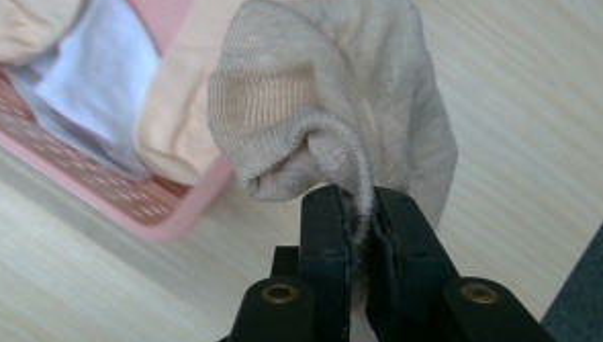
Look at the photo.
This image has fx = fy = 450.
Find the distance between the point at (43, 7) and the camera. Answer in a sentence.
The range from the camera to the point at (43, 7) is 27.4 cm.
The point at (405, 31) closer than 34 cm to the lens? True or false?
True
Along the camera's viewing axis, how much farther is the point at (11, 164) than the point at (366, 230)? Answer in a sentence.
The distance from the camera to the point at (11, 164) exceeds that to the point at (366, 230) by 18.7 cm.
What's the z-distance of the point at (387, 109) from the camera? Answer in a sentence.
Looking through the camera, the point at (387, 109) is about 13.7 cm away.
What's the distance to the point at (39, 1) from the camera position? Answer in a sentence.
The camera's distance to the point at (39, 1) comes out to 27.5 cm.
Check whether the distance from the camera to the point at (452, 236) exceeds 64 cm. True or false?
False
